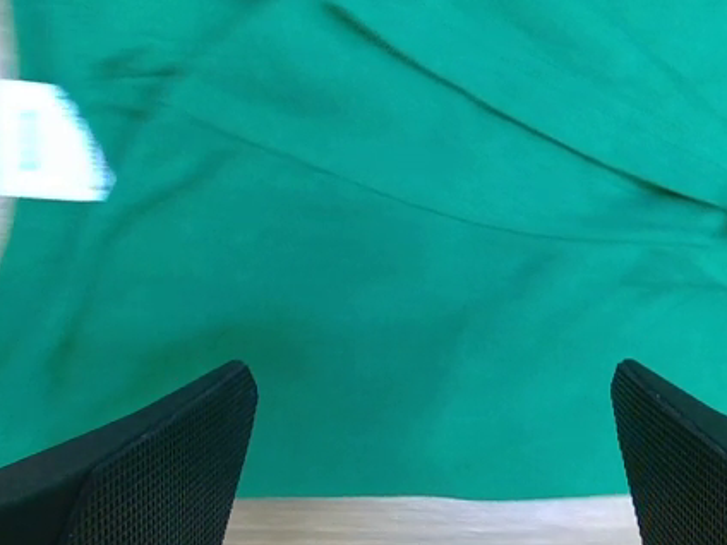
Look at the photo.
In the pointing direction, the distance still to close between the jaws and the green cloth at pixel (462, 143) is 9.6 cm.
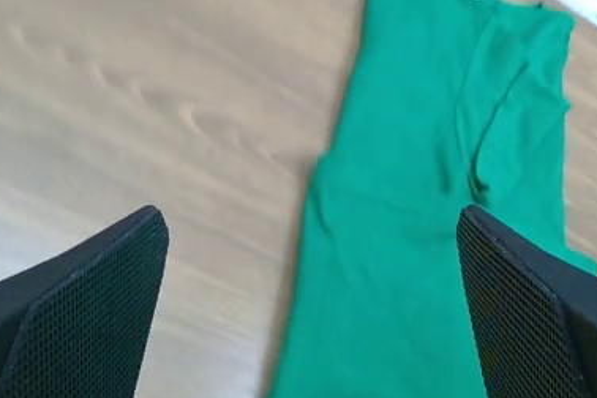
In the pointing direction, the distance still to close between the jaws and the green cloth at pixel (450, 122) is 24.5 cm.
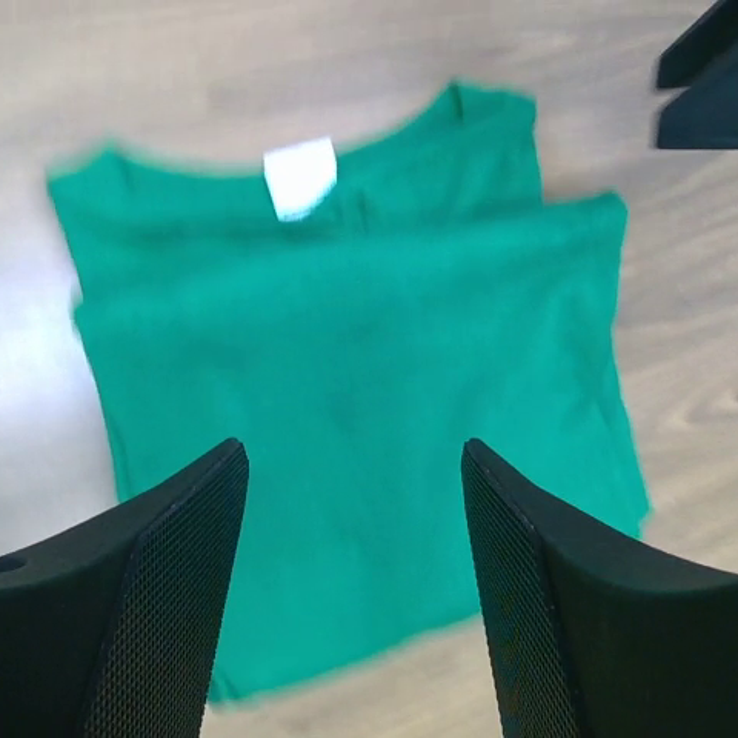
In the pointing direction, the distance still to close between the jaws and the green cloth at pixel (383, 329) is 10.2 cm.
